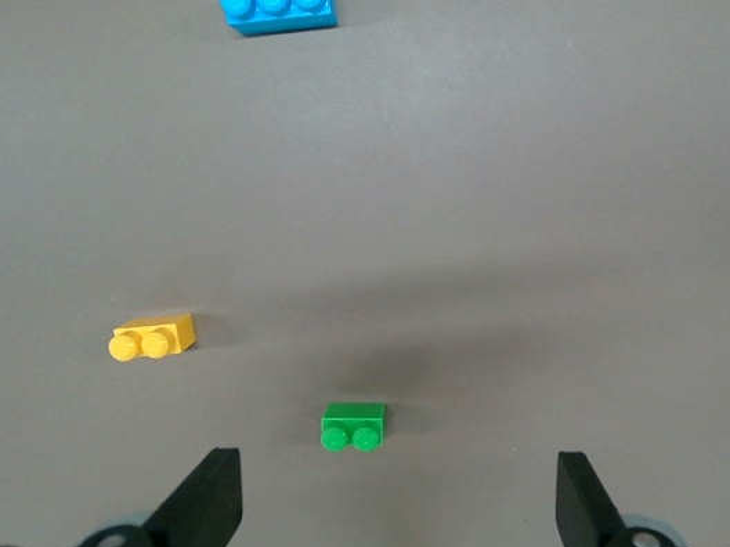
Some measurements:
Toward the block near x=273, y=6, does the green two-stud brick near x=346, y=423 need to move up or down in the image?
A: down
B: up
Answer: B
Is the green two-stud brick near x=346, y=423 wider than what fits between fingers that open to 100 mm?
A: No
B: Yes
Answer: A
